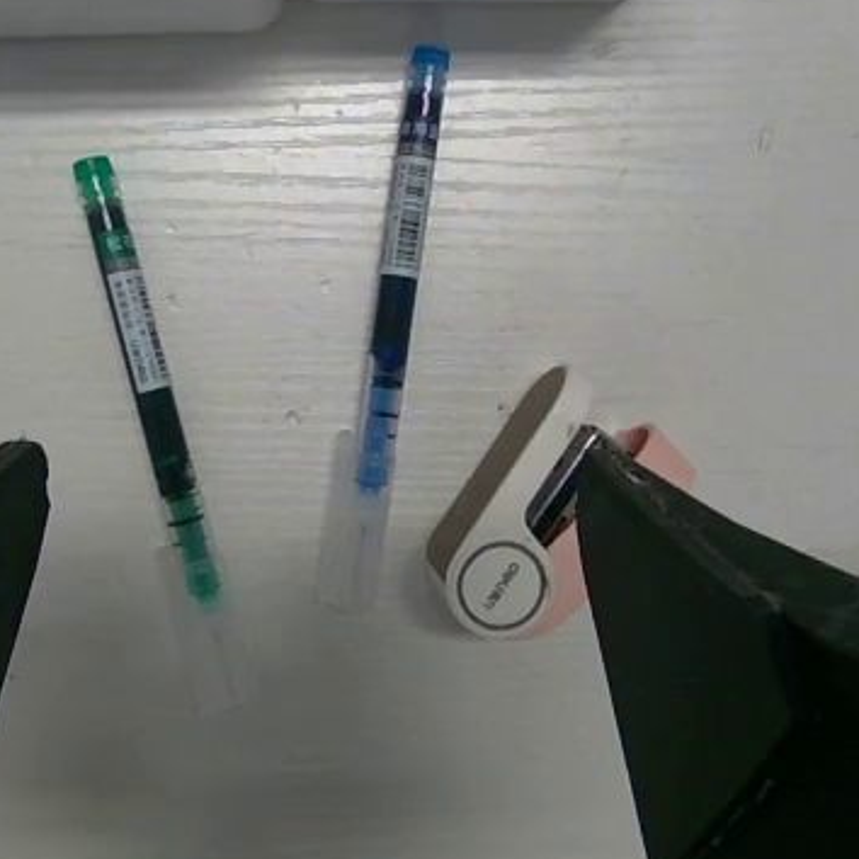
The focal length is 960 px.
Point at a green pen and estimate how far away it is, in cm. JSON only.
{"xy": [146, 377], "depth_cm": 23.3}
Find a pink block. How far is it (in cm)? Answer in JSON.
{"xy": [518, 542], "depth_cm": 22.0}
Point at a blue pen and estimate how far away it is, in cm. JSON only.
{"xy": [396, 292], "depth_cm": 23.5}
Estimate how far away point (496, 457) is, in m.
0.236
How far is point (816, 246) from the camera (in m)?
0.250
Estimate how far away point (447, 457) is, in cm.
24.6
